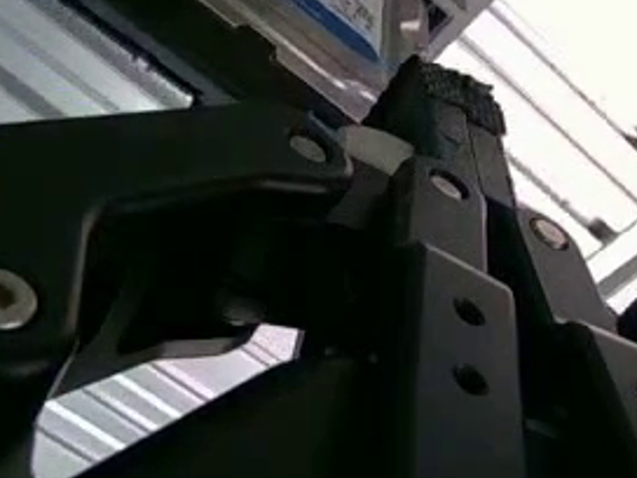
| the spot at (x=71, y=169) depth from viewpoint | 9 cm |
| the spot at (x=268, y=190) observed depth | 10 cm |
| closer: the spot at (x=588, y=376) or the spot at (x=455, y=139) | the spot at (x=588, y=376) |
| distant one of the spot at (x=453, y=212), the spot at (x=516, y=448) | the spot at (x=453, y=212) |
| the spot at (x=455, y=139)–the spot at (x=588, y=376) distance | 5 cm |
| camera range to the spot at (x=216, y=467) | 7 cm |
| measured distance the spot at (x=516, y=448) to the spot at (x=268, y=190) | 4 cm |
